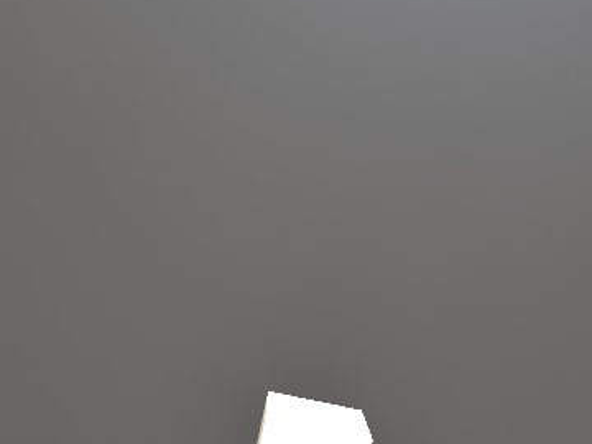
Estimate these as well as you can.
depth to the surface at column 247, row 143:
208 millimeters
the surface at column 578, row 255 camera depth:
211 millimeters
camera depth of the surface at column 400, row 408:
211 millimeters
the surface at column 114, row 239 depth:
208 millimeters
